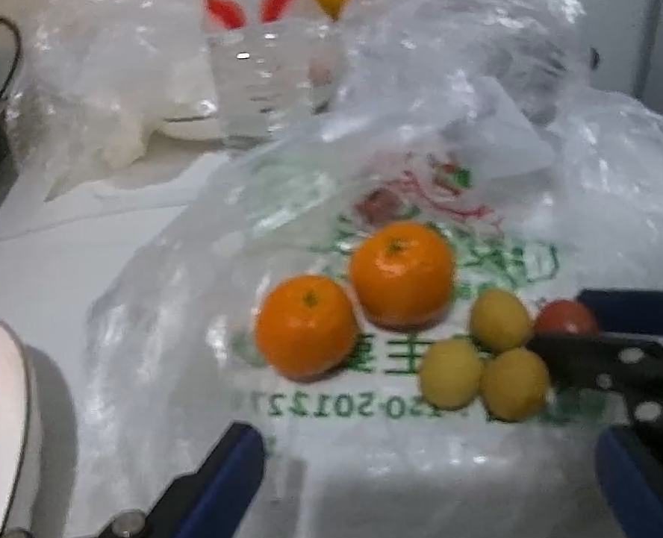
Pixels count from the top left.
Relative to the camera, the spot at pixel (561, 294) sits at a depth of 19.5 cm.
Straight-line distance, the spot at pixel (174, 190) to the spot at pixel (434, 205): 19.9 cm.
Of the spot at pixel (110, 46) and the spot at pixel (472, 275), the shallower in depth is the spot at pixel (472, 275).
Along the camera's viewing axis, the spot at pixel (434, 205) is 21.7 cm out.
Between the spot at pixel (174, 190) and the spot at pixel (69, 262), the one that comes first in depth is the spot at pixel (69, 262).
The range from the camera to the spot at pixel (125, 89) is 28.8 cm.
